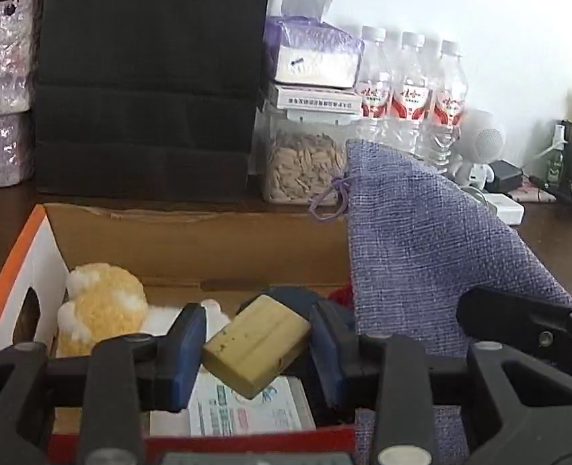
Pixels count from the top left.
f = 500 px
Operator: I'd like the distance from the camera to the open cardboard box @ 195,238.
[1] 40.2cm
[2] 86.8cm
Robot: 1
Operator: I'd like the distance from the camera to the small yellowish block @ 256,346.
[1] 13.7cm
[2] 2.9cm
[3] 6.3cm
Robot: 1
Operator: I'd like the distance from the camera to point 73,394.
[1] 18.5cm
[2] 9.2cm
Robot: 2
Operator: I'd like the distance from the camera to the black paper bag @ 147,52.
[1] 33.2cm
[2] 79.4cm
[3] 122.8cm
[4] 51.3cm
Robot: 4
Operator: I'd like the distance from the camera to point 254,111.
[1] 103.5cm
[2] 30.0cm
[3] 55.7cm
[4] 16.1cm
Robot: 3
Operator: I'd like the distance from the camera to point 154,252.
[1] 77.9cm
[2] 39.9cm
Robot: 2
